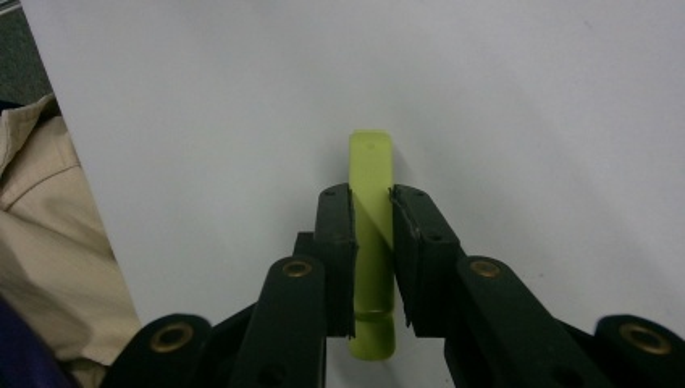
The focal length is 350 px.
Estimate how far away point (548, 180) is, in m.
0.12
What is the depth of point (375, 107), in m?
0.13
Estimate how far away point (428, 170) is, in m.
0.12
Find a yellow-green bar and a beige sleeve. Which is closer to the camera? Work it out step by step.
Yellow-green bar: at (369, 157), depth: about 10.0 cm
Beige sleeve: at (39, 227), depth: about 17.1 cm
Comparison: 10.0 < 17.1
Answer: yellow-green bar
